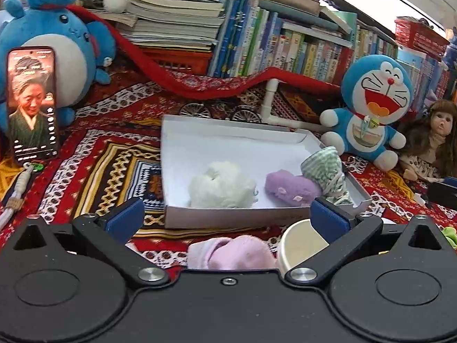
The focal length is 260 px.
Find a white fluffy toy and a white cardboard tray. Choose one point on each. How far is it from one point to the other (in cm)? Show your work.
White fluffy toy: pixel (222, 185), depth ≈ 29.3 cm
White cardboard tray: pixel (265, 140), depth ≈ 50.5 cm
Offset across the image ≈ 9.3 cm
Depth offset = 50.5 - 29.3 = 21.2 cm
Total distance = √(offset across the image² + depth offset²) = √(9.3² + 21.2²) = 23.2 cm
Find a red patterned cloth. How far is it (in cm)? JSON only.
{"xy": [109, 161], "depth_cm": 33.3}
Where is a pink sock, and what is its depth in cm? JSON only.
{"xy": [231, 253], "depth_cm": 19.5}
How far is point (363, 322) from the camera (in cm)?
3.8
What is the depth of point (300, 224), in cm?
18.5
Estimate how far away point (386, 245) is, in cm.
7.8
